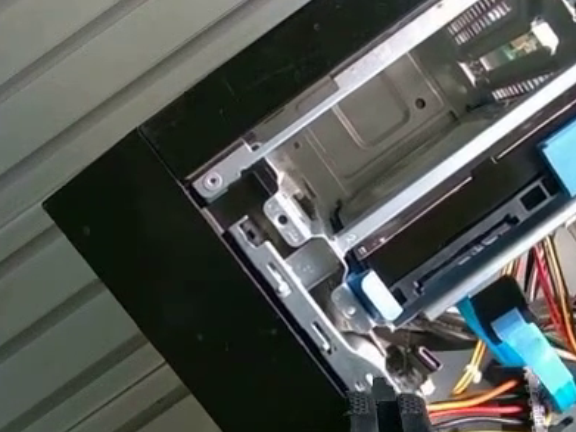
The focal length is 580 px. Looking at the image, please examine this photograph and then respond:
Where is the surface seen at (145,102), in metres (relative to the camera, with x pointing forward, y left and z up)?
(0.344, 0.082, 0.066)

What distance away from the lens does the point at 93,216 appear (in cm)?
17.1

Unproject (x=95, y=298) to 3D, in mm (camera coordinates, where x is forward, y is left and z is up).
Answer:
(361, 114, -49)

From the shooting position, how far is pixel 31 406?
370mm

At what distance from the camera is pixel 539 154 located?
181mm

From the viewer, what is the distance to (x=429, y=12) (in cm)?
16.6

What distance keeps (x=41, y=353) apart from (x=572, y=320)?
0.991ft

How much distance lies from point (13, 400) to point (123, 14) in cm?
23.8

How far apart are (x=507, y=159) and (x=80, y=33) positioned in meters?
0.261

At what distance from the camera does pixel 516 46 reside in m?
0.242

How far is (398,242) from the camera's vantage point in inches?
7.41

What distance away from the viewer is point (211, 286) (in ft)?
0.563

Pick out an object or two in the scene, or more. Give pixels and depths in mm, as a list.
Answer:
- disk (467, 238): 187 mm

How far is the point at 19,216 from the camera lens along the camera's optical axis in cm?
35.7

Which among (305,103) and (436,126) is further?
(436,126)

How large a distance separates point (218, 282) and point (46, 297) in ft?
0.750

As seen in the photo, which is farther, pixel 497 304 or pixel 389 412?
pixel 497 304
